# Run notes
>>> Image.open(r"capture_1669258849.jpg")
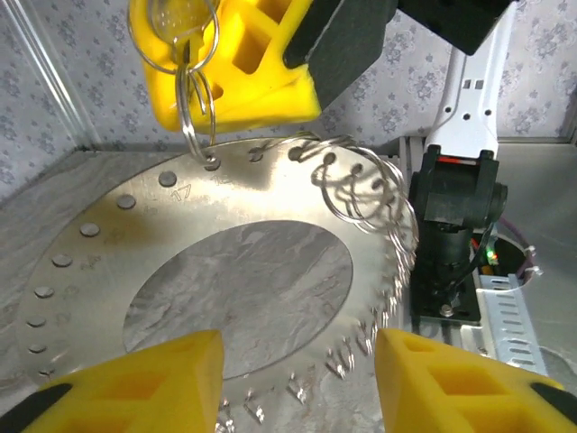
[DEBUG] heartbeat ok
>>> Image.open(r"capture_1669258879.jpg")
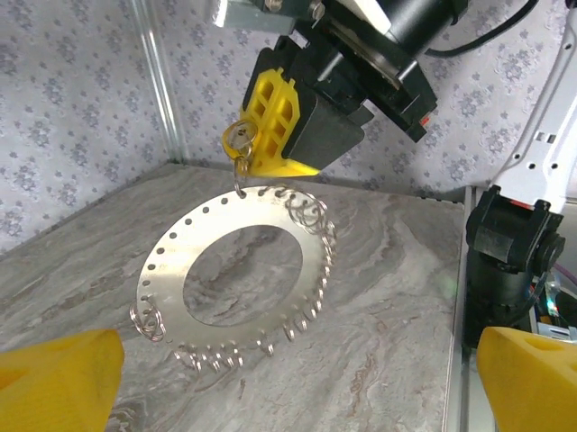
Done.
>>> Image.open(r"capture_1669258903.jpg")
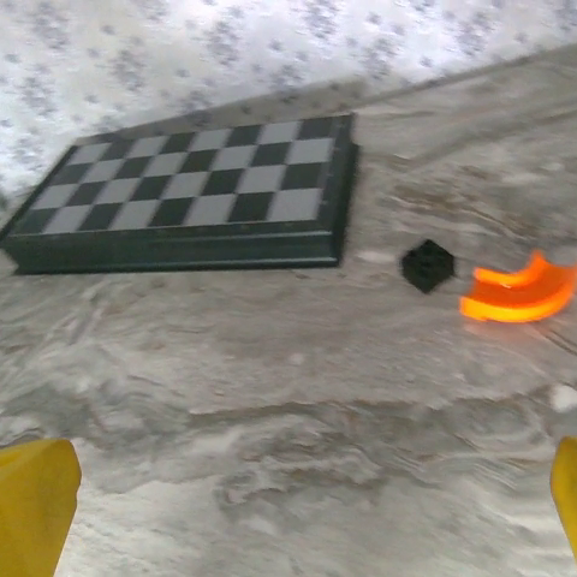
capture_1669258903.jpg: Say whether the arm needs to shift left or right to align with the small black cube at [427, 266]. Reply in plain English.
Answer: I'm going with right.
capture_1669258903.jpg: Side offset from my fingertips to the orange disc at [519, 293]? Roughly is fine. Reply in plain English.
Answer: 14 cm right, approximately.
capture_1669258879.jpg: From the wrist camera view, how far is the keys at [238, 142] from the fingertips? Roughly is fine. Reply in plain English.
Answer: 13 cm away.
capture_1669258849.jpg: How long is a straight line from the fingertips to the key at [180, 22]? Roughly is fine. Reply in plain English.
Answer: 8 cm, roughly.
